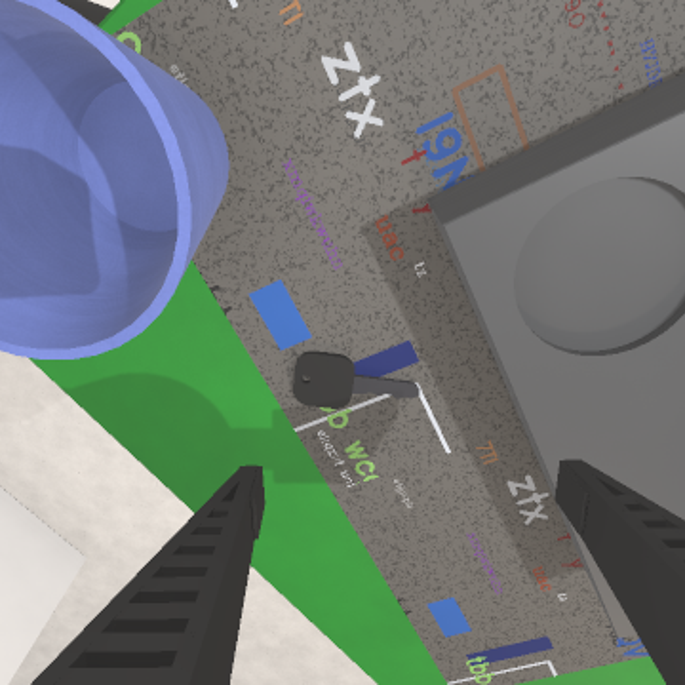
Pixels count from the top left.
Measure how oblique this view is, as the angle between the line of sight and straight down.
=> 25 degrees
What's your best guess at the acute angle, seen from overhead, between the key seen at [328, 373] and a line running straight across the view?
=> 7 degrees
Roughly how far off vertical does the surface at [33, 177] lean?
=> 9 degrees
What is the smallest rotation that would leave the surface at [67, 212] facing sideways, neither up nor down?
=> 9 degrees
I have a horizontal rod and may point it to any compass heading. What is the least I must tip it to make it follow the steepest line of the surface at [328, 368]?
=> 0 degrees
